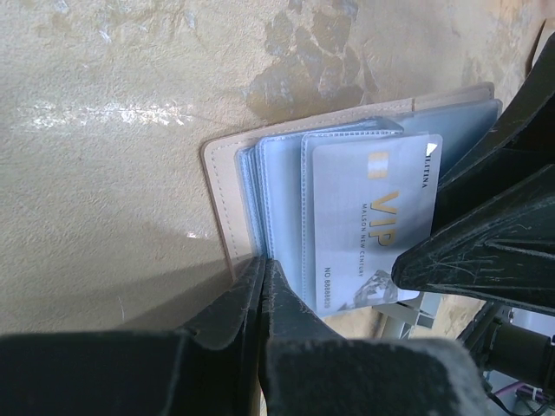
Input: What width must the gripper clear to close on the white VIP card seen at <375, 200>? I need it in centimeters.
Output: 5.3cm.
